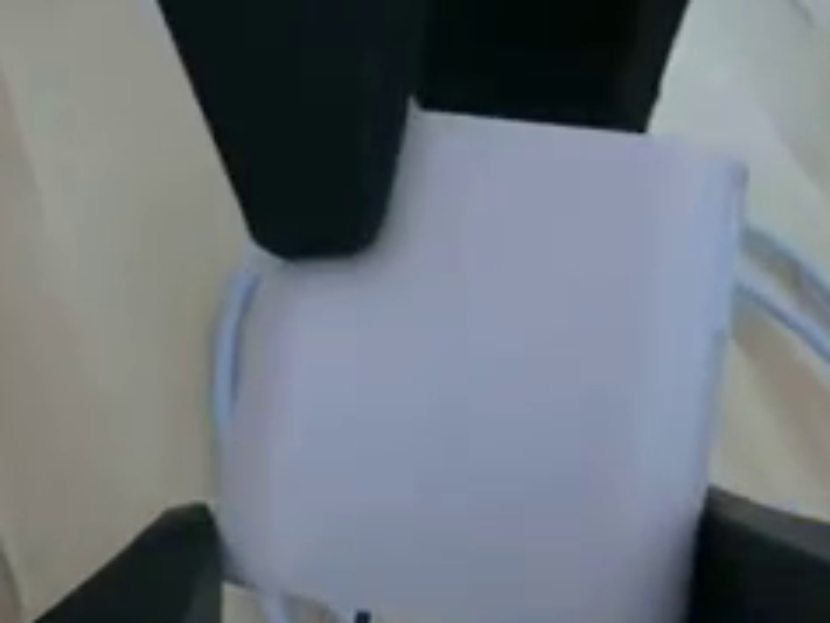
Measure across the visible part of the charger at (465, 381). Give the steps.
Real size ≈ 4.4 cm
Endpoints: (428, 619), (507, 122)
Size in pixels = √((507 − 428)² + (619 − 122)²) = 503 px
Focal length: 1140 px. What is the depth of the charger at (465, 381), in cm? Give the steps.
Distance from the camera = focal length × real size / size in pixels = 1140 × 4.4 / 503 = 10.0 cm
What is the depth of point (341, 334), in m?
0.100
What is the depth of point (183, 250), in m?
0.278
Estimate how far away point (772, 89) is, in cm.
38.4
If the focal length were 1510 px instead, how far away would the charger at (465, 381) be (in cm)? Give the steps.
Distance from the camera = focal length × real size / size in pixels = 1510 × 4.4 / 503 = 13.2 cm
